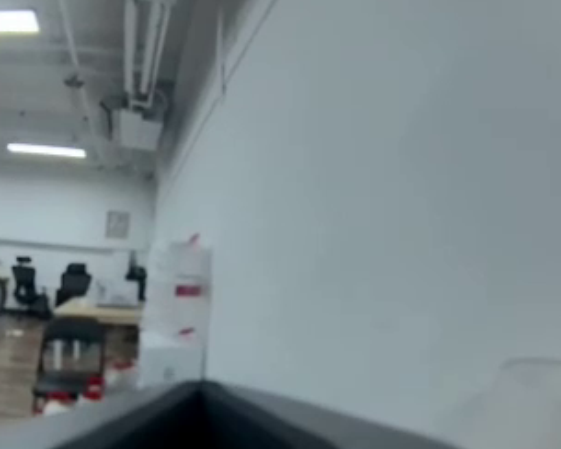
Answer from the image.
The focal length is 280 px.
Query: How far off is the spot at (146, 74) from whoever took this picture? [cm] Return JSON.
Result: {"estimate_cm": 193.0}
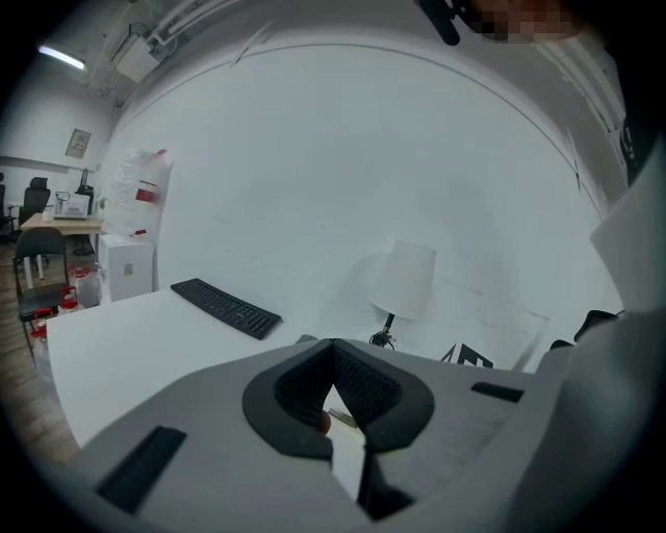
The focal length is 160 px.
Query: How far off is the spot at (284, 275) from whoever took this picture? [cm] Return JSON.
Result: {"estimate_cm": 53.3}
